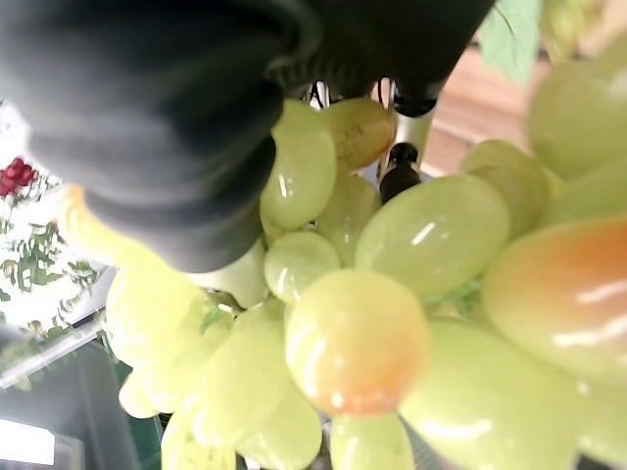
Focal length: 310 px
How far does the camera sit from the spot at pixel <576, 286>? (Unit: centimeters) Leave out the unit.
5.5
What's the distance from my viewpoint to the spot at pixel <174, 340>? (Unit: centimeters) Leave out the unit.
9.9
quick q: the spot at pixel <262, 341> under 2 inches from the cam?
No
